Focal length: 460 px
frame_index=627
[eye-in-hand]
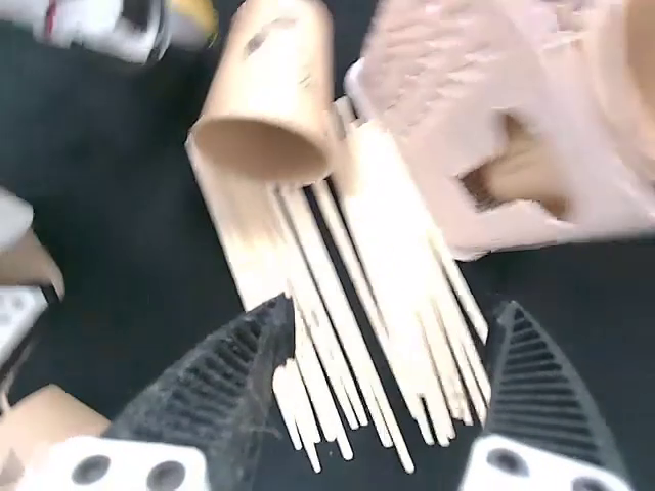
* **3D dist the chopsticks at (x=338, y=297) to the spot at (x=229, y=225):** 7.9 cm.
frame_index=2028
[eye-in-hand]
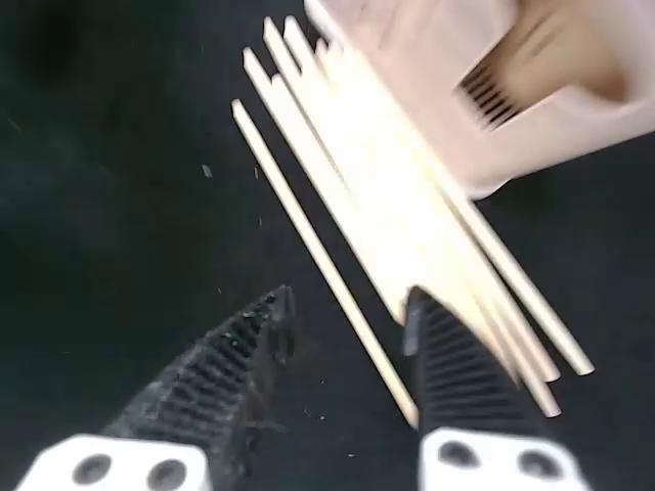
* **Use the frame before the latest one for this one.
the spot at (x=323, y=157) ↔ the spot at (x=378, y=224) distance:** 6.6 cm.
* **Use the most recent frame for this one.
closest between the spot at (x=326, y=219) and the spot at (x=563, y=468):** The spot at (x=563, y=468).
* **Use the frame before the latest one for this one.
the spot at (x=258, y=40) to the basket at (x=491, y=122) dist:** 11.7 cm.
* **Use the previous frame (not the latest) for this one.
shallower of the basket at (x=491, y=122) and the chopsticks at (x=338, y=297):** The basket.
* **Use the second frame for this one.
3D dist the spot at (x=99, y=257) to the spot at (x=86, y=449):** 15.7 cm.
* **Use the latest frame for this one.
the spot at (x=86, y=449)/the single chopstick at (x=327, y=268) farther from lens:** The single chopstick at (x=327, y=268).
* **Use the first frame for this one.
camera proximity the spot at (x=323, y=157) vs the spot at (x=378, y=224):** The spot at (x=323, y=157).
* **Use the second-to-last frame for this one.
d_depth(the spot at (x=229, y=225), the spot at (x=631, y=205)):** 12.7 cm.
